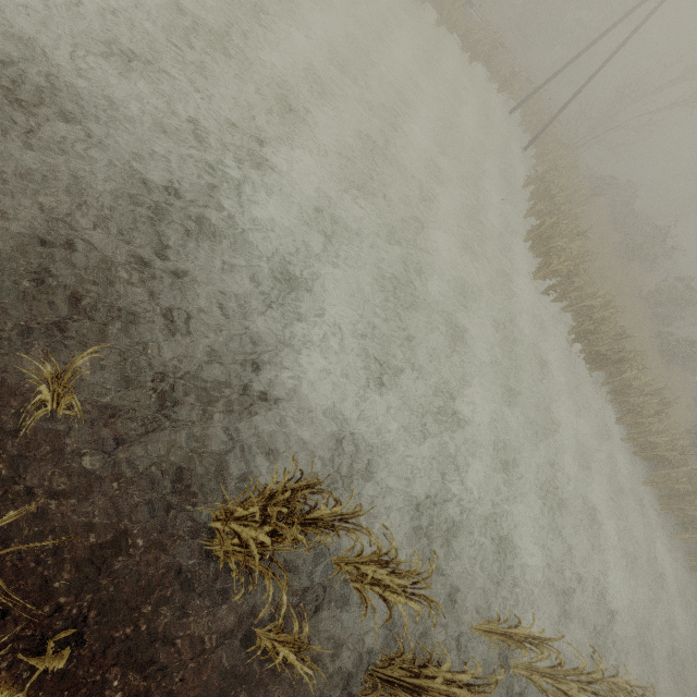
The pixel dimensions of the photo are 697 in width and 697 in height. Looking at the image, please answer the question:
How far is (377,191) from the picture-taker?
10.0m

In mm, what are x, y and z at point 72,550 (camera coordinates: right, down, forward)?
(-2748, 2011, 3469)

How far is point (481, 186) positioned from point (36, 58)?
15.3m

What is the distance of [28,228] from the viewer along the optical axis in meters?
4.26

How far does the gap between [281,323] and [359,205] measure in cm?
474

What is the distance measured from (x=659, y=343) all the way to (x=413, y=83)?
2556 cm

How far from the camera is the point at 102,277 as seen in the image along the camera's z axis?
4586 mm

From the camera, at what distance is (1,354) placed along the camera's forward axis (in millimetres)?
3680

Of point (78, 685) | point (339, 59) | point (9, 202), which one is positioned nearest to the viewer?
point (78, 685)

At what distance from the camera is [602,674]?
217 inches

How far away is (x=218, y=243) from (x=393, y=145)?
8635mm

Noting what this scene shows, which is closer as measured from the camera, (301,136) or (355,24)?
(301,136)

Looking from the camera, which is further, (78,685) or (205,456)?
(205,456)

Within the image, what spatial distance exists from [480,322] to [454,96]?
49.0ft

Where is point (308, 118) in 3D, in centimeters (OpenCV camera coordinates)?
(-105, -606, 917)

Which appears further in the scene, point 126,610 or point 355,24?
point 355,24

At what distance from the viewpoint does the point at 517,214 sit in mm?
17484

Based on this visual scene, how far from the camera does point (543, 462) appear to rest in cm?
1020

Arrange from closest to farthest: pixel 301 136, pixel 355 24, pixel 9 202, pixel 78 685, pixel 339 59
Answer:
pixel 78 685, pixel 9 202, pixel 301 136, pixel 339 59, pixel 355 24

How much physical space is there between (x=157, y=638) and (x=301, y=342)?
4.25 metres

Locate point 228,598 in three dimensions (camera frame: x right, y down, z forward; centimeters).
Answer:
(-143, 297, 414)

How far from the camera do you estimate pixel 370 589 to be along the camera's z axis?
15.6 ft
